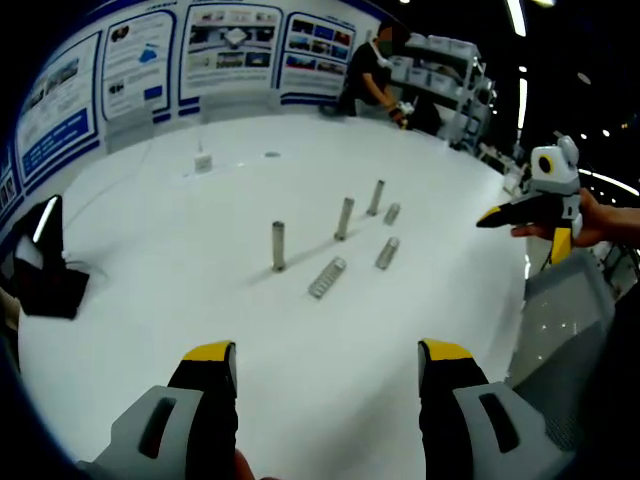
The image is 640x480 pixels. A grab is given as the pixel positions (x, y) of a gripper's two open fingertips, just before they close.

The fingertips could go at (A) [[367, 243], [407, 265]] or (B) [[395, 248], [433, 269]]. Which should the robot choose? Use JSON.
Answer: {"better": "A", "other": "finger_hits_object"}

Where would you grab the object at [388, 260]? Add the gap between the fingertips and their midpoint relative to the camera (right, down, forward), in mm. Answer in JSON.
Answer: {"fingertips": [[374, 247], [400, 261]], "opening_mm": 38, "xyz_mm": [81, 12, 261]}

